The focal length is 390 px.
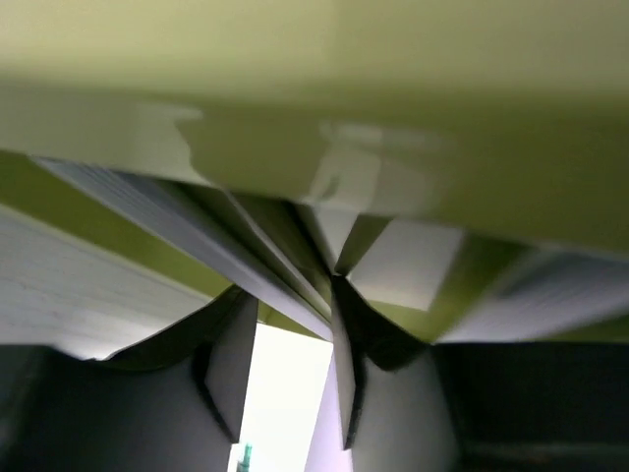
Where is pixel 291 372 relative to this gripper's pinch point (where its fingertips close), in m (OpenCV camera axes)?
(-0.013, 0.138, 0.301)

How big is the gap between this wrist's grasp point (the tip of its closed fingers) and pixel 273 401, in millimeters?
299

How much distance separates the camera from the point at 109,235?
0.143 meters

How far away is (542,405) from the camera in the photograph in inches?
1.20

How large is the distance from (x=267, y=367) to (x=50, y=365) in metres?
0.342

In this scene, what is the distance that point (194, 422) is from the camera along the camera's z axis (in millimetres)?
74

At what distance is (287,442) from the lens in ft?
1.650

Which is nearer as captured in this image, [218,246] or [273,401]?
[218,246]

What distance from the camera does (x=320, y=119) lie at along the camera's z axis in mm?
37

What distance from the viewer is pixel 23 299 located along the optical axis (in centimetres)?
12.0

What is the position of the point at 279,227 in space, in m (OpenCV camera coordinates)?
(-0.006, -0.003, 0.091)

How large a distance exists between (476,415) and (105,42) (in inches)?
1.77

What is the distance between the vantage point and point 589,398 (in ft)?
0.101

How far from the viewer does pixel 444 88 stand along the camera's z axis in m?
0.031

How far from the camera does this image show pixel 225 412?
10.0 centimetres

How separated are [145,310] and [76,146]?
0.148 m

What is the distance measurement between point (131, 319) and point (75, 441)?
0.449 ft

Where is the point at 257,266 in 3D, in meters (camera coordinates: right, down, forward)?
(-0.013, 0.007, 0.097)

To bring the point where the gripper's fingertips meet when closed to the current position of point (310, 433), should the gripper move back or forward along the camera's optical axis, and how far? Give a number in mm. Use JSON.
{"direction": "forward", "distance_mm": 494}

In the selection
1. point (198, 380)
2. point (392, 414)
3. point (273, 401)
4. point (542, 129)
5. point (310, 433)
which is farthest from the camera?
point (310, 433)

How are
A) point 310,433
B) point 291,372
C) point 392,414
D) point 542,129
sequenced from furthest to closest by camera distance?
1. point 310,433
2. point 291,372
3. point 392,414
4. point 542,129

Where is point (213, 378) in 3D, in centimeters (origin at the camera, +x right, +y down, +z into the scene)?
(-2.1, 3.2, 8.8)

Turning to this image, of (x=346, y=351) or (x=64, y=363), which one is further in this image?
(x=346, y=351)

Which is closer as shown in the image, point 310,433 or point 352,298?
point 352,298

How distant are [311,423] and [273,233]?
2.051 feet

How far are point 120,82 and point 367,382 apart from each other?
0.055 m

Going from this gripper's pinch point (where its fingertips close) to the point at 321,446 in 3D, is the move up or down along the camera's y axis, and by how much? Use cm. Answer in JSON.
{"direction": "down", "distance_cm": 35.7}
